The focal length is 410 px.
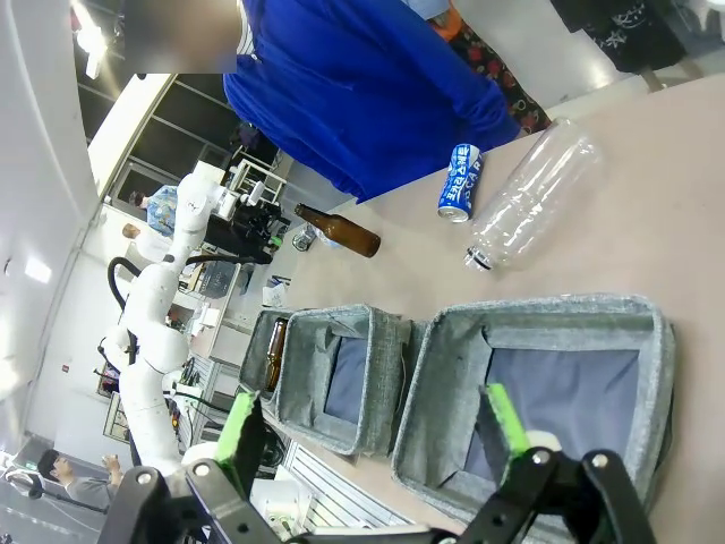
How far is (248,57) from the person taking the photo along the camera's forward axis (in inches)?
26.53

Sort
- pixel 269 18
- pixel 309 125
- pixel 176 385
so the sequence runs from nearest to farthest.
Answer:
1. pixel 269 18
2. pixel 309 125
3. pixel 176 385

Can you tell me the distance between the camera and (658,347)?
0.825ft

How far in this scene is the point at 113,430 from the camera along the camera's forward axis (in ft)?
9.236

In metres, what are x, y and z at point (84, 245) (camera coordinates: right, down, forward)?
(-4.106, -0.501, 5.023)

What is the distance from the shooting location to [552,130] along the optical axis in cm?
53.7

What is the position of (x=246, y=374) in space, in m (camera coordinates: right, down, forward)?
(-0.325, 0.265, 1.086)

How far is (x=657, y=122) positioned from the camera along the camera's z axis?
1.258 ft

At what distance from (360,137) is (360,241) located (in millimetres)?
217

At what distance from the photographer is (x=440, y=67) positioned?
25.66 inches

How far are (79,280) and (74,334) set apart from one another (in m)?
0.807

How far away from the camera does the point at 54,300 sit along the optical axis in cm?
465.6

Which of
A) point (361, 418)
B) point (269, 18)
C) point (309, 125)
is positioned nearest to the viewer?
point (361, 418)

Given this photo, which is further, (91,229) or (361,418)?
(91,229)

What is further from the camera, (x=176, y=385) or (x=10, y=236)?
(x=10, y=236)

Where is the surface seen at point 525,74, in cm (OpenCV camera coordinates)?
(94.0, -118.9, 203.0)

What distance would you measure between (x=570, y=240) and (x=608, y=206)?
0.066 metres

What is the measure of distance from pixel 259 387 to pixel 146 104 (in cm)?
581.4

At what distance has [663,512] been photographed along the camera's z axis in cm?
24.6

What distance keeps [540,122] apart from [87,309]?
6.059 meters

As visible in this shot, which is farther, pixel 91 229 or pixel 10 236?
pixel 91 229

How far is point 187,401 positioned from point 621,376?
2464mm

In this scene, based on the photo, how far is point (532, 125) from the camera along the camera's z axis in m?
1.254
